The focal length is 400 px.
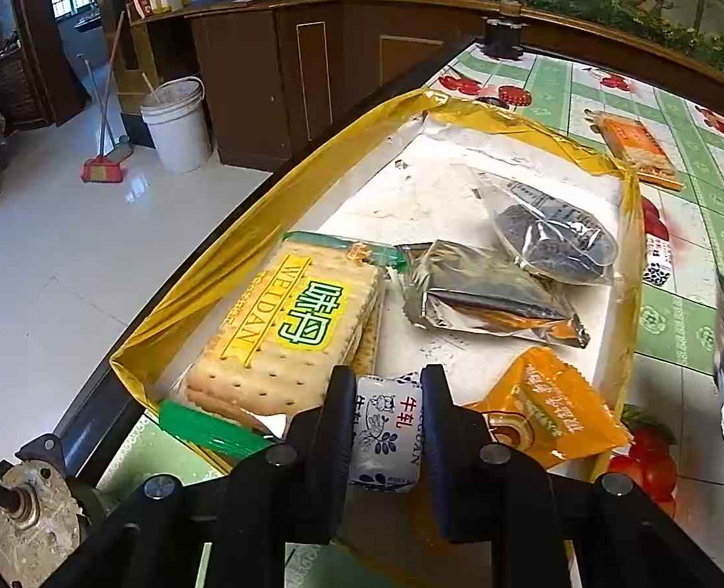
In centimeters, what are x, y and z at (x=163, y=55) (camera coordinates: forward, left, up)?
(152.9, 97.9, 112.2)

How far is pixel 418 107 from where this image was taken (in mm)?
294

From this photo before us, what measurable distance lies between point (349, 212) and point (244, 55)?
4.493 ft

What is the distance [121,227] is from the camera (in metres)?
1.494

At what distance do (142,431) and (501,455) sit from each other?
16.3 centimetres

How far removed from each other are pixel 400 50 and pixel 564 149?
1171 millimetres

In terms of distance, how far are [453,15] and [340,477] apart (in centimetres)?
134.5

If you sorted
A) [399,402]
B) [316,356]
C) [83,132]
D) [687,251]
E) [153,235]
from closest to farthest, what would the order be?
[399,402] < [316,356] < [687,251] < [153,235] < [83,132]

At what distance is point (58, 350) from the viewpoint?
43.35 inches

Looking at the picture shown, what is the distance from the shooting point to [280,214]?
21.5cm

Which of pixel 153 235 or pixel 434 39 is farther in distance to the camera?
pixel 153 235

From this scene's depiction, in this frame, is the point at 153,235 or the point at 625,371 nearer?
the point at 625,371

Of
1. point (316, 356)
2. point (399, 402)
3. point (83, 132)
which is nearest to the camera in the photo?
point (399, 402)

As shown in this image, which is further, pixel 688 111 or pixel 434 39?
pixel 434 39

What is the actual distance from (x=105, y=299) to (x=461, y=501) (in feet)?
4.925

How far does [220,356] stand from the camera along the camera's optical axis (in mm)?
129

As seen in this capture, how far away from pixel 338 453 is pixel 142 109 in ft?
6.358

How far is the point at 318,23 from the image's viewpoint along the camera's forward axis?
1.176 m

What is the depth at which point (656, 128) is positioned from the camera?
1.205ft

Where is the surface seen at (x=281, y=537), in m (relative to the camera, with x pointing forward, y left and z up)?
(0.065, 0.015, -0.045)

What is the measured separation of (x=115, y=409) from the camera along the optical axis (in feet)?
0.553

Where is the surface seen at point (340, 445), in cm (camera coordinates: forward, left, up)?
(8.7, 0.5, -3.4)

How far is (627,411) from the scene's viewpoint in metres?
0.163
